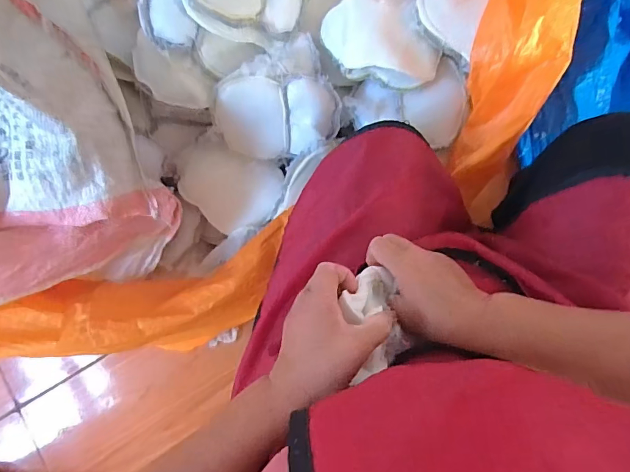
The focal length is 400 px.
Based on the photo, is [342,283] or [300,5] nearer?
[342,283]

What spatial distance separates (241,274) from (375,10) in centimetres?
40.7

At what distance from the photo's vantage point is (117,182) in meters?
0.480

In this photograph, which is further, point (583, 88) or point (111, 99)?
point (583, 88)

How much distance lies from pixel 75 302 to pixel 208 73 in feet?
1.178

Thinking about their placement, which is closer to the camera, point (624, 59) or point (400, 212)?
point (400, 212)

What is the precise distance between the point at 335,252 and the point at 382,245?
0.263ft

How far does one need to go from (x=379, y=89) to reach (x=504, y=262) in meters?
0.327

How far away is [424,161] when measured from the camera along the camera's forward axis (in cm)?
49.0

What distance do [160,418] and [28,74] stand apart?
2.262ft

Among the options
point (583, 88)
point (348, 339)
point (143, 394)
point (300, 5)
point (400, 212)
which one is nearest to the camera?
point (348, 339)

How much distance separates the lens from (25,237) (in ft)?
1.661

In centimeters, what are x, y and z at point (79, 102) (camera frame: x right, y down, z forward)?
(-26.9, -15.2, 45.9)

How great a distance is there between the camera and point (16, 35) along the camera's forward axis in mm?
494

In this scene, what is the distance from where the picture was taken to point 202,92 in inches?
22.65

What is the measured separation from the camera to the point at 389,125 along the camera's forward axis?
0.503 meters

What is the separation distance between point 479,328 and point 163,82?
50.9 cm

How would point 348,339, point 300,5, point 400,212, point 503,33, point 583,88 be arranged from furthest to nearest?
point 583,88
point 300,5
point 503,33
point 400,212
point 348,339

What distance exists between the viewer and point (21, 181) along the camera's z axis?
465 mm

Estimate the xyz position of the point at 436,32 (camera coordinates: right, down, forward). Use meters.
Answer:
(0.169, -0.284, 0.561)

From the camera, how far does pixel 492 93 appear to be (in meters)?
0.549

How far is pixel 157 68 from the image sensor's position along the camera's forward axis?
55.7 centimetres

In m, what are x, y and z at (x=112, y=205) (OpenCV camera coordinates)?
(-0.245, -0.036, 0.485)
